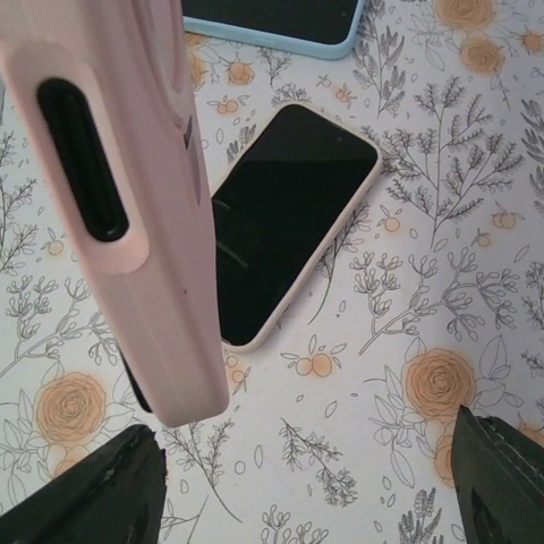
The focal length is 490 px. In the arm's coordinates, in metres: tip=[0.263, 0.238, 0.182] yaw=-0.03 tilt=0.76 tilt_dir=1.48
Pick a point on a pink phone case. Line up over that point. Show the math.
Pink phone case: pixel (107, 45)
Going straight down, the gripper lands at: (306, 440)
Error right in the picture ≈ -0.024 m
Error up in the picture ≈ 0.040 m
Picture right, in the arm's axes = (cos(yaw), sin(yaw)) = (cos(-0.03), sin(-0.03)) = (1.000, -0.030)
Picture up, in the arm's axes = (-sin(yaw), cos(yaw)) = (0.030, 1.000)
Move = error right * picture right + error up * picture up = -0.024 * (1.000, -0.030) + 0.040 * (0.030, 1.000) = (-0.023, 0.041) m
New position = tip + move = (0.263, 0.238) + (-0.023, 0.041) = (0.240, 0.279) m
Length of the move = sqrt((-0.023)^2 + 0.041^2) = 0.047 m
Lined up before moving (within 0.02 m)? 0.047 >= 0.02, so no
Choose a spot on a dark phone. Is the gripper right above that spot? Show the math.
Dark phone: pixel (297, 176)
Going straight down, the gripper lands at: (306, 440)
Error right in the picture ≈ -0.006 m
Error up in the picture ≈ 0.149 m
Picture right, in the arm's axes = (cos(yaw), sin(yaw)) = (cos(-0.03), sin(-0.03)) = (1.000, -0.030)
Picture up, in the arm's axes = (-sin(yaw), cos(yaw)) = (0.030, 1.000)
Move = error right * picture right + error up * picture up = -0.006 * (1.000, -0.030) + 0.149 * (0.030, 1.000) = (-0.002, 0.149) m
New position = tip + move = (0.263, 0.238) + (-0.002, 0.149) = (0.261, 0.387) m
Length of the move = sqrt((-0.002)^2 + 0.149^2) = 0.149 m
Lined up (within 0.02 m)? 0.149 >= 0.02, so no
